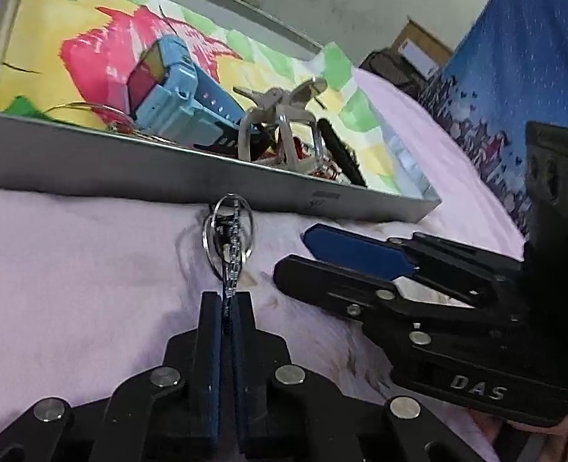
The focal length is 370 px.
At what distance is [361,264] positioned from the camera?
0.604ft

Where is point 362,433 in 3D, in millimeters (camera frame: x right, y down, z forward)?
(18, 42, 68)

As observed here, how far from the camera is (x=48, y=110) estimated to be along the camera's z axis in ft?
0.436

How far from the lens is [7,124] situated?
3.25 inches

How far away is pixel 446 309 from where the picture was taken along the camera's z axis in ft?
0.433

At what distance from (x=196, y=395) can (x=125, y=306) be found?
0.133 feet

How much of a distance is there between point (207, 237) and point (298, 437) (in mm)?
91

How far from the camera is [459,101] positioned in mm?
1324

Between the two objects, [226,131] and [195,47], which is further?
[195,47]

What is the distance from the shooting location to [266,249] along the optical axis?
161mm

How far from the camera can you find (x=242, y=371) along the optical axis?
0.081 meters

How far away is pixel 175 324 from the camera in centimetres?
10.8

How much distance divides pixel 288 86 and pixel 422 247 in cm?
21.6

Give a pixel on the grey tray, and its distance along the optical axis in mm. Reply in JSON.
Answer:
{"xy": [133, 178], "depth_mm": 125}

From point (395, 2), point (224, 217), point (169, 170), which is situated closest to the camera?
point (169, 170)

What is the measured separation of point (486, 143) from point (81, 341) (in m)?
1.458

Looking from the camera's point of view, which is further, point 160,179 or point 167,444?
point 160,179

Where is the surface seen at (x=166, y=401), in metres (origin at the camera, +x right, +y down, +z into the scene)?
(-0.023, 0.036, 0.069)

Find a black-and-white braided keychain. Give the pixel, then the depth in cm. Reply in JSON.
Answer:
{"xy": [231, 253], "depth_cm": 14.3}
